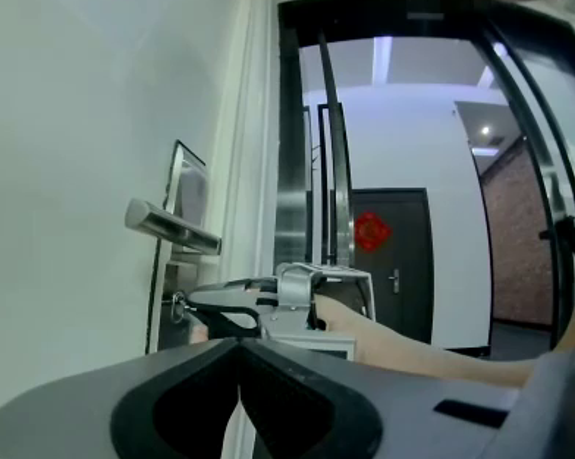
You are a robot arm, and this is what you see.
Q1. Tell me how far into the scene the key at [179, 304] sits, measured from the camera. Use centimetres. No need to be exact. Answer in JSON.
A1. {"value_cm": 24}

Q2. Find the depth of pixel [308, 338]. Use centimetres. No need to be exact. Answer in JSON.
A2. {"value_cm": 13}

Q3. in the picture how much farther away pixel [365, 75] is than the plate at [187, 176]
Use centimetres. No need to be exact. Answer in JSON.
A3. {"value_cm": 344}

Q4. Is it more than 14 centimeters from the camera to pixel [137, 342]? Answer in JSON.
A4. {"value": true}

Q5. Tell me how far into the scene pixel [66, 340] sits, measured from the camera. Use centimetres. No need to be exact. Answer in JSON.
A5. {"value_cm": 11}

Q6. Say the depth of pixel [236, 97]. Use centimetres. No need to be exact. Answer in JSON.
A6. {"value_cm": 38}

